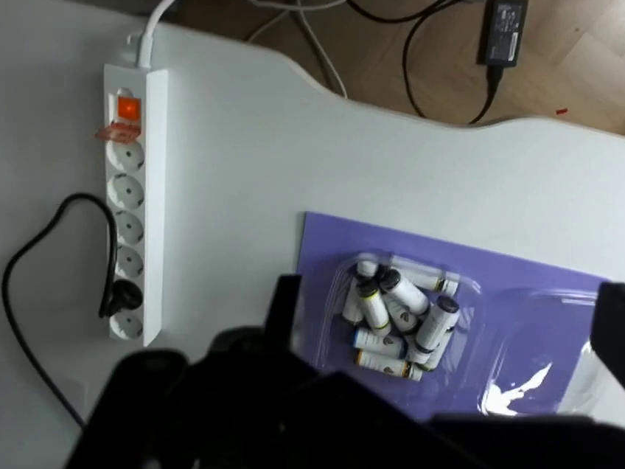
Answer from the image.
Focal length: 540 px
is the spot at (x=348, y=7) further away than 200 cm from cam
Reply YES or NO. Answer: NO
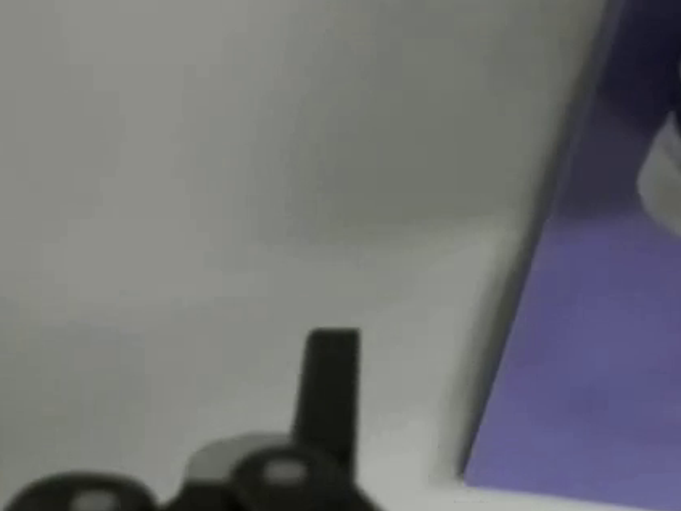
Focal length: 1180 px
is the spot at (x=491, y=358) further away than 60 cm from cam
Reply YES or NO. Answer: NO
